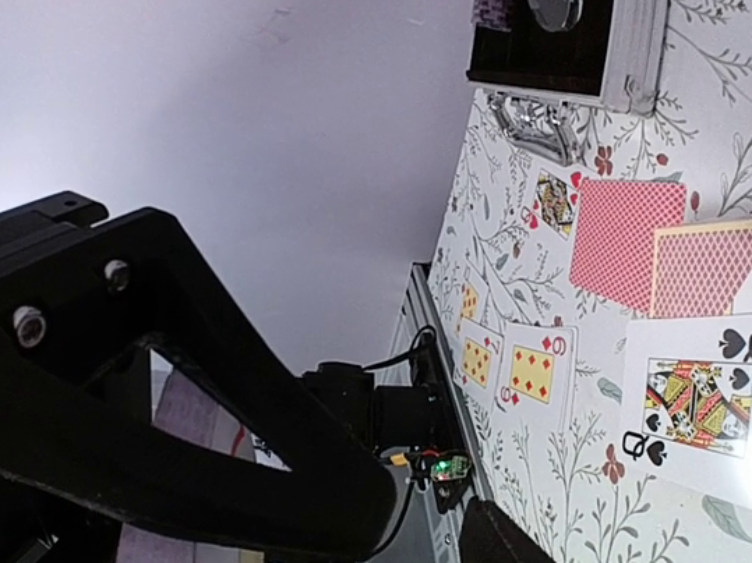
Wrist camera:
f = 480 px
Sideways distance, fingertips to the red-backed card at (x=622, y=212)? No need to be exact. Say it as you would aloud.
fifteen centimetres to the right

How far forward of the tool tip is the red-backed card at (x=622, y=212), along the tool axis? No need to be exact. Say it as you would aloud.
fifteen centimetres

